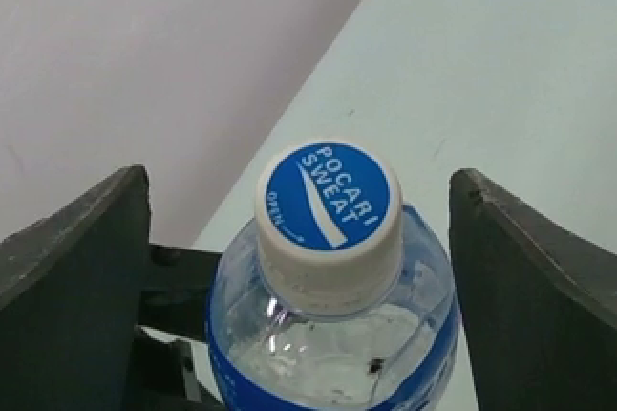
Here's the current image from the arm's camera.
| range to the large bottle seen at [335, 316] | 16 cm |
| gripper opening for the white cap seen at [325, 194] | 3 cm |
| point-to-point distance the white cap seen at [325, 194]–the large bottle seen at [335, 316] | 3 cm |
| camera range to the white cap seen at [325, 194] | 15 cm |
